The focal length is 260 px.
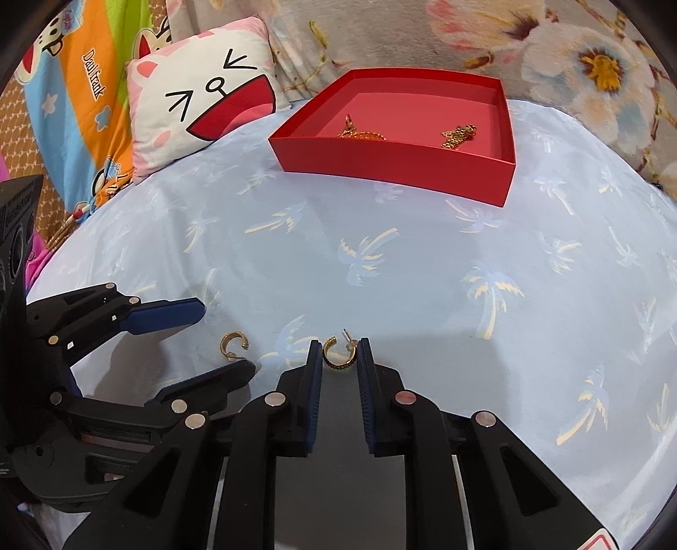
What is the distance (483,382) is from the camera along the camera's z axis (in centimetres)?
11.2

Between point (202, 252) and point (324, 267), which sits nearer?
point (324, 267)

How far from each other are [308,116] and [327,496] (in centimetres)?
36.9

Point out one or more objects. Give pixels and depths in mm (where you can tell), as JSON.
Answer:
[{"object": "cat-face pillow", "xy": [203, 97], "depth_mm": 356}, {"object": "red box", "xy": [393, 160], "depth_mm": 208}, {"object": "striped cartoon sheet", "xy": [76, 85]}]

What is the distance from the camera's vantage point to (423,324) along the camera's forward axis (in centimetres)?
13.8

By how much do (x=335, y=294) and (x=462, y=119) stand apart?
0.978ft

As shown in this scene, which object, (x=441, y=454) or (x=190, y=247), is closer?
(x=441, y=454)

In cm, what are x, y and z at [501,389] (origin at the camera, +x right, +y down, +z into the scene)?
(8.2, 5.3, 10.7)

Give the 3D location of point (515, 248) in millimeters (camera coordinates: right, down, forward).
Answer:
(129, -27, 162)

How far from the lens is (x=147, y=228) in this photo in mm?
258

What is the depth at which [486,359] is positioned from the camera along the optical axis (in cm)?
11.9

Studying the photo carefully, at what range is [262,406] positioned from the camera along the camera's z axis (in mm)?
74

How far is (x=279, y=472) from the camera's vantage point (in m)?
0.097

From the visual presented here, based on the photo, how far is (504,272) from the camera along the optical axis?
0.151 meters

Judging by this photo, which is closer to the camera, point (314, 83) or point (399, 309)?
point (399, 309)

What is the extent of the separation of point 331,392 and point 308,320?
45mm

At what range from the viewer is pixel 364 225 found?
0.196 metres

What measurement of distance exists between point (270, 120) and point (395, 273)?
1.224 feet
